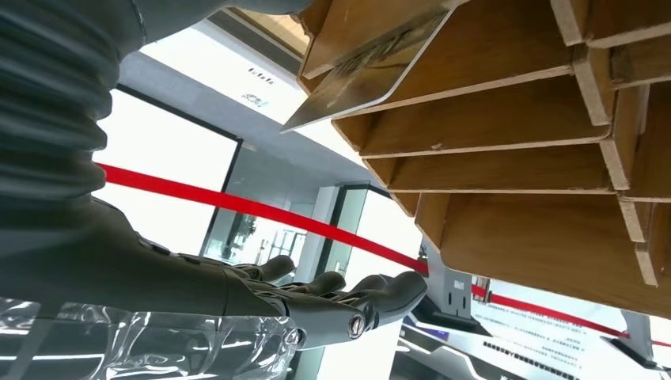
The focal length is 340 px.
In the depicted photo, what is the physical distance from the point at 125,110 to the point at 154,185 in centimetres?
238.4

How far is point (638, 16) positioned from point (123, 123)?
3418mm

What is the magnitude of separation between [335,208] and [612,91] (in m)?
3.951

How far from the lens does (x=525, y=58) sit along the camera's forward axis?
0.315 ft

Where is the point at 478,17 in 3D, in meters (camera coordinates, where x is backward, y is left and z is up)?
(-0.116, -0.049, 0.061)

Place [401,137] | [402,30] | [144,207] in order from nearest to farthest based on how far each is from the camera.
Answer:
[402,30], [401,137], [144,207]

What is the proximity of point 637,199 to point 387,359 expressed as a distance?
409.3 cm

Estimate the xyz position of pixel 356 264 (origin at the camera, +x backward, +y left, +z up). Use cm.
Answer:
(-365.0, -23.3, -74.2)

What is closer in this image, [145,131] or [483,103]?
[483,103]

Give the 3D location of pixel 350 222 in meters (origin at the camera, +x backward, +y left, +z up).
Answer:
(-3.798, -0.172, -0.313)

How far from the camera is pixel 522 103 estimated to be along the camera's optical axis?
0.115m

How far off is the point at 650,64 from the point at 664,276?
3.49 inches

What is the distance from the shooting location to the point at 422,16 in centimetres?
9.9

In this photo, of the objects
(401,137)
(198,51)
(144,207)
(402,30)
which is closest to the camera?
(402,30)

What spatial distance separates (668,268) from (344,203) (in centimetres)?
382.7

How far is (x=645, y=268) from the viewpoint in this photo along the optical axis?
121 mm

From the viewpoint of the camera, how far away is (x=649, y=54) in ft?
0.279

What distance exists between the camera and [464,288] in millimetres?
1480

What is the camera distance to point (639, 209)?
0.108m

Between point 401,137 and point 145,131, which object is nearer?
point 401,137

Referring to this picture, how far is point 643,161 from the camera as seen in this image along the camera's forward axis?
10.3 cm

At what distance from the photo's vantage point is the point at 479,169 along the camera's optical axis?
0.472 feet
